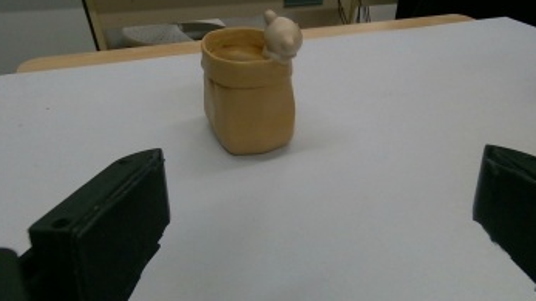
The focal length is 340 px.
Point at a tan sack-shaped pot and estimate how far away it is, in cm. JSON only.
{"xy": [249, 90], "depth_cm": 24.0}
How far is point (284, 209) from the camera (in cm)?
22.9
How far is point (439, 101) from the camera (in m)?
0.359
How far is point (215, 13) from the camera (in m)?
1.420
